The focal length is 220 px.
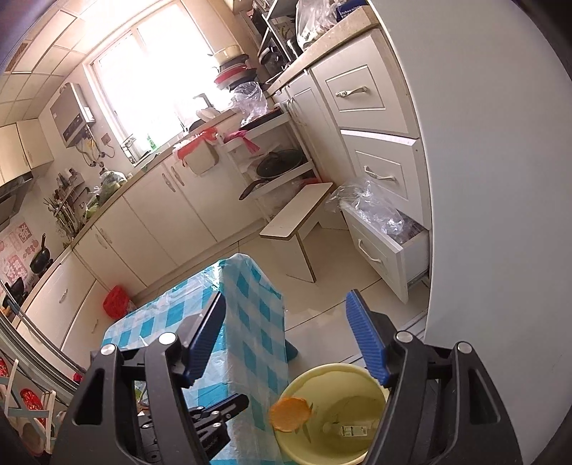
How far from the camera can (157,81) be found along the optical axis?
4.118 ft

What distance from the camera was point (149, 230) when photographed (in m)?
1.28

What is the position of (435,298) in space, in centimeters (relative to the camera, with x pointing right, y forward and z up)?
(21.4, 25.5, -8.3)

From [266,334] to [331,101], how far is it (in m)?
0.66

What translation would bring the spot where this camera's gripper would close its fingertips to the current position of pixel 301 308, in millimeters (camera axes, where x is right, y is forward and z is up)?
(58, 704, -232)

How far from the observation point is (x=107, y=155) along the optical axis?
1.34m

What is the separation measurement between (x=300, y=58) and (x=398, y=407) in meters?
0.72

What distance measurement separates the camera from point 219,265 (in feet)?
1.61

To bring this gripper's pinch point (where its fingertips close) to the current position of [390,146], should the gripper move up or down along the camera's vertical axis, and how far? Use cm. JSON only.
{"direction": "up", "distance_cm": 24.0}

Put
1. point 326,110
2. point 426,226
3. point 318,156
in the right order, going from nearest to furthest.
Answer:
1. point 426,226
2. point 326,110
3. point 318,156

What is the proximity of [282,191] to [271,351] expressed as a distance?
834mm

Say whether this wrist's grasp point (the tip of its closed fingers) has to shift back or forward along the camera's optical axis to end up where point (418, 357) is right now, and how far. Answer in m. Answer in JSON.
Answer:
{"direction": "back", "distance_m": 0.071}

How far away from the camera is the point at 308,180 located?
1.10m

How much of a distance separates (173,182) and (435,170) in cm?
133.5

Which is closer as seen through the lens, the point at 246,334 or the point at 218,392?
the point at 218,392

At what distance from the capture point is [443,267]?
0.686 ft

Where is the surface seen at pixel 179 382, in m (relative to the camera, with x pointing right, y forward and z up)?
(-0.036, 0.057, -0.048)

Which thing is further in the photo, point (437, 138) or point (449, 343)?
point (449, 343)

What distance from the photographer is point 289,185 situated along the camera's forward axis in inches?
44.02

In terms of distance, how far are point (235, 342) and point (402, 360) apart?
12.71 inches

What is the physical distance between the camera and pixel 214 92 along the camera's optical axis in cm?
135.4

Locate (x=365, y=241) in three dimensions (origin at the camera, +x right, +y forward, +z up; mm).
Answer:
(244, 651, -3)

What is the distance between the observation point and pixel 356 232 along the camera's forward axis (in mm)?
695

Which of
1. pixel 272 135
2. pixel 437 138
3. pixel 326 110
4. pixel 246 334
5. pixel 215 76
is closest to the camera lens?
pixel 437 138

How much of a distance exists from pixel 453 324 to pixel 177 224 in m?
1.46

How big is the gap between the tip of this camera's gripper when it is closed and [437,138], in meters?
0.17

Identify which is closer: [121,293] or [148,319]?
[148,319]
